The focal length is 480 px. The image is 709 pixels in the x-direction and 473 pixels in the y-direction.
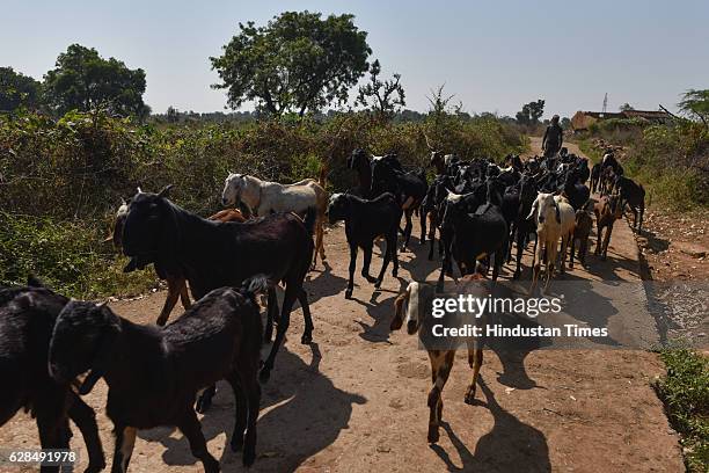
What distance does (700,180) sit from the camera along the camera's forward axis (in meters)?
18.5

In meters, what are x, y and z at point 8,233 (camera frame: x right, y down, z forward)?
(-6.09, -0.05, 8.41)

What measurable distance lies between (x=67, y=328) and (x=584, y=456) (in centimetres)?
447

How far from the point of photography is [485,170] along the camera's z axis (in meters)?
12.4

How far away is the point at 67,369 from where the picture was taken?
2881 mm

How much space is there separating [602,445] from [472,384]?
4.48 feet

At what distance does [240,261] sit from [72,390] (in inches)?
80.3

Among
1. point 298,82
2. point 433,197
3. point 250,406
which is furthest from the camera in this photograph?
point 298,82

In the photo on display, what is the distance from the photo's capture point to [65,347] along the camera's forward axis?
286 centimetres

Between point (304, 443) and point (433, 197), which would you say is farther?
point (433, 197)

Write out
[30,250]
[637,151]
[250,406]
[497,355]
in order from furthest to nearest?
[637,151] → [30,250] → [497,355] → [250,406]

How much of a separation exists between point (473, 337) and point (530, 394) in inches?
44.4

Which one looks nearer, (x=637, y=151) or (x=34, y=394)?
(x=34, y=394)

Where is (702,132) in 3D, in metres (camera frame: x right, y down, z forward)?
(15.11, -4.50, 20.72)

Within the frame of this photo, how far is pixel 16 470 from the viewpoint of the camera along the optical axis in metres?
4.14

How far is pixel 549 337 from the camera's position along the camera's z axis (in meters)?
7.07

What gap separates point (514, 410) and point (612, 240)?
9.21 metres

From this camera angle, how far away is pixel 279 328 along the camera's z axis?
6043 millimetres

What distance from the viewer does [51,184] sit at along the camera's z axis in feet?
34.8

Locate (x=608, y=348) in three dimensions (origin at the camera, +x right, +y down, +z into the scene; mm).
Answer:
(3574, 1571, 6711)

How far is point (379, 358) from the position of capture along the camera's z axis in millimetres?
6340

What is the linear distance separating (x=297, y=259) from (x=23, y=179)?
298 inches

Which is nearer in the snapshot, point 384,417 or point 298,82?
point 384,417
